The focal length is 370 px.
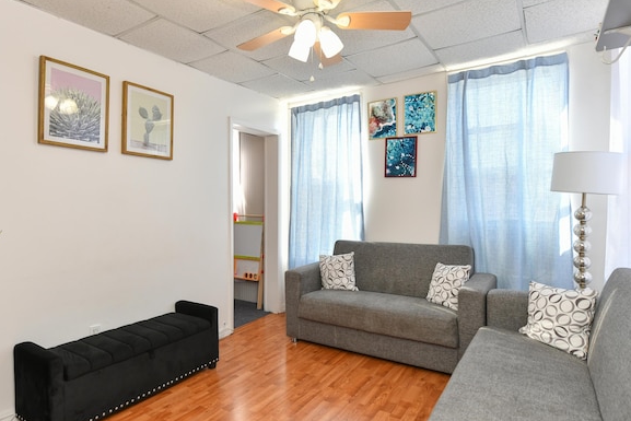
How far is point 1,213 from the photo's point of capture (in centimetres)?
213

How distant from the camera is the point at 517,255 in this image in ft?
10.5

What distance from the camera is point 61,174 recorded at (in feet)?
7.92

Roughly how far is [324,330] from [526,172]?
2216 mm

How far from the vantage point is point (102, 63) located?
266cm

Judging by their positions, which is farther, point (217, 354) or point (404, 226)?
point (404, 226)

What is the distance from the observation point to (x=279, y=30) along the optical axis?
86.4 inches

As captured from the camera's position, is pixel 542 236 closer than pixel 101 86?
No

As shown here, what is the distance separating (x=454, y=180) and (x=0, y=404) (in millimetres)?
3739

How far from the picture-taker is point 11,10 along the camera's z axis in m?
2.19

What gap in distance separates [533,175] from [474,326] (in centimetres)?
139

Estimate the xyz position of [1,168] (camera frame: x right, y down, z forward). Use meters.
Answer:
(-1.85, -0.24, 2.14)

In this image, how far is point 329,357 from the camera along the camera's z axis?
10.5 feet

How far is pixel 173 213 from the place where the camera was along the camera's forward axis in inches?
125

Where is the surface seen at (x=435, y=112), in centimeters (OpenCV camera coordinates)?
(116, -95, 366)

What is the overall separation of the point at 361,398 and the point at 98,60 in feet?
9.84

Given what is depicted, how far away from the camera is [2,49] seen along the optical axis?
7.06 feet

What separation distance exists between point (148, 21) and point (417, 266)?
294 centimetres

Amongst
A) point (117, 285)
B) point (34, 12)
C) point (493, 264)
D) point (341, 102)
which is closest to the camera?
point (34, 12)

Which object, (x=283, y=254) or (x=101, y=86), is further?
(x=283, y=254)

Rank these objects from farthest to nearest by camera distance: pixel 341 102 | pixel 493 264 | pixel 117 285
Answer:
pixel 341 102 > pixel 493 264 > pixel 117 285

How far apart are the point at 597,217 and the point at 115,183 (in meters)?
3.71

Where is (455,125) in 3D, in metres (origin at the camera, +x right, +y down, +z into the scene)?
(1.31, -0.80, 3.53)
